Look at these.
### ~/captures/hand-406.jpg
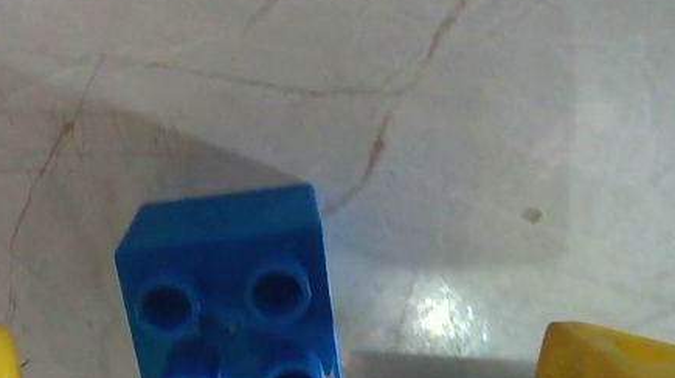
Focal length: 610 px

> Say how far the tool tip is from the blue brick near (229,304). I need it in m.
0.011 m
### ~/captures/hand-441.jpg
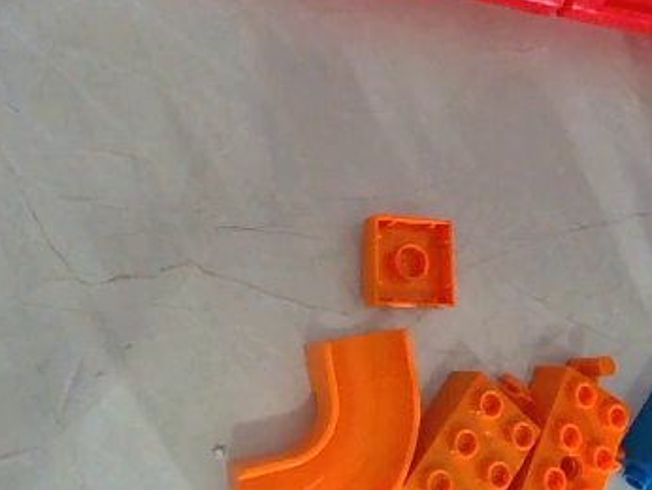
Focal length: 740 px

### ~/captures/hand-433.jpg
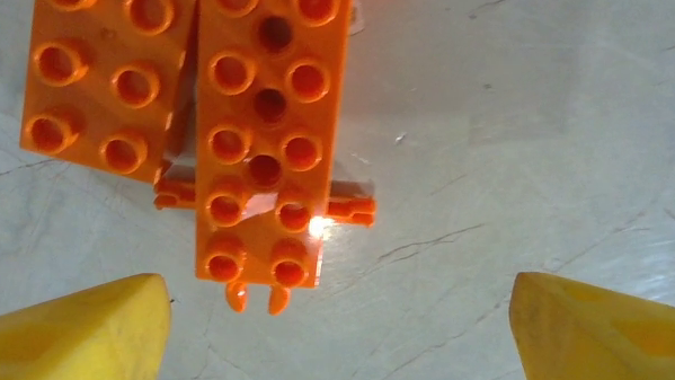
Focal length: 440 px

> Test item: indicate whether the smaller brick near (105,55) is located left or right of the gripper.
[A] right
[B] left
[B]
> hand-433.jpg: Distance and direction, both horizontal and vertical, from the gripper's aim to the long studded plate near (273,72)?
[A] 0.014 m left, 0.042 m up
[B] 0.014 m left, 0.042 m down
[A]
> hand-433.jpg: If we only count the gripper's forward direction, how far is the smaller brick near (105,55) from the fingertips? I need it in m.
0.023 m
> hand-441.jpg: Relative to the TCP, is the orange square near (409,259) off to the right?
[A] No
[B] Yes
[B]
